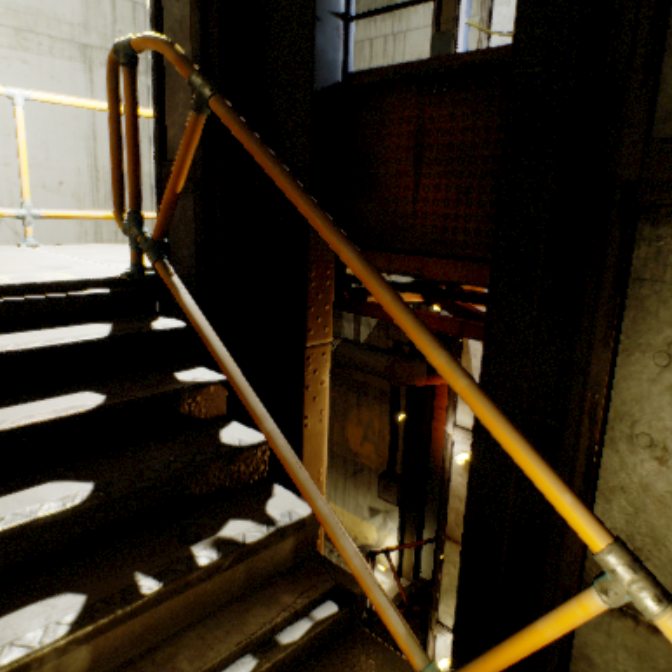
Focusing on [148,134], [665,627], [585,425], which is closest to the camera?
[665,627]

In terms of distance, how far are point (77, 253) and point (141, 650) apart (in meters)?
3.52

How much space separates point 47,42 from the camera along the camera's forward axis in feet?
27.6

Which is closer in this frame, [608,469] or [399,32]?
[608,469]

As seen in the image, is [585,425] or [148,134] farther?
[148,134]

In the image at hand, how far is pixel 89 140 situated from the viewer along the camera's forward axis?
358 inches

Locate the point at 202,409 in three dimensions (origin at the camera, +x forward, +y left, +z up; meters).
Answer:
(3.08, 0.73, -0.40)

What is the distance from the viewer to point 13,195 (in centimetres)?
848

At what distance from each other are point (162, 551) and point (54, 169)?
323 inches

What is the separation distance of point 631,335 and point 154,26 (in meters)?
3.40

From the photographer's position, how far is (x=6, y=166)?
8340 millimetres

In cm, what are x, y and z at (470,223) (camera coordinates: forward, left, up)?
(299, -73, 61)

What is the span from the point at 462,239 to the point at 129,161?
197cm

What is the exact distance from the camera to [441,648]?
8.04 m

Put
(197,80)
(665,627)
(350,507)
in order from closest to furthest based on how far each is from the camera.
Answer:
(665,627) < (197,80) < (350,507)

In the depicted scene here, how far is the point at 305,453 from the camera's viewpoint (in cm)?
376

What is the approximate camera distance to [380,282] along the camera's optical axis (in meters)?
2.07

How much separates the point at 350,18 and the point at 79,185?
7.09m

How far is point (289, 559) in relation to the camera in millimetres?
2665

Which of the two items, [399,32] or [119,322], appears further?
[399,32]

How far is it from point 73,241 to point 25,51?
2.81 m

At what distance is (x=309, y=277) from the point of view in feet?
11.4

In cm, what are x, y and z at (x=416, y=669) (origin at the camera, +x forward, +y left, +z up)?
(220, -32, -131)
